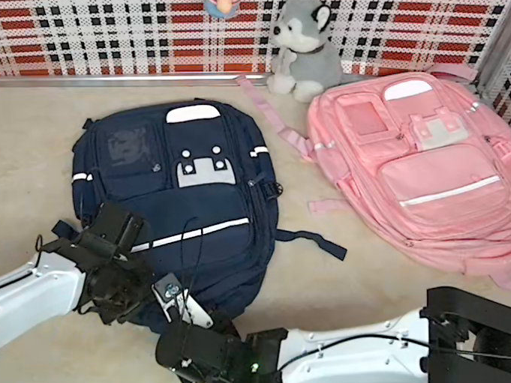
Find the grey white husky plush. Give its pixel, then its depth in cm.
(305, 59), 112.8 cm
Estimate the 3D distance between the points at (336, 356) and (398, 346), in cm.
7.3
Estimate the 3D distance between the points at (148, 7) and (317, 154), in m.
0.464
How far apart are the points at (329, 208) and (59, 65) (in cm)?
68.5
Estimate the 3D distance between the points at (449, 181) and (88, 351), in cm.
70.0
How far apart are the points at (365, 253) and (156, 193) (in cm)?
38.3
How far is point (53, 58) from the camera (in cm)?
125.4
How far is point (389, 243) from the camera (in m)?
0.966
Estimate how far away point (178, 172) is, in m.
1.028
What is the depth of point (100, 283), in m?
0.648
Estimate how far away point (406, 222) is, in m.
0.958
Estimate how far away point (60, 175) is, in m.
1.070
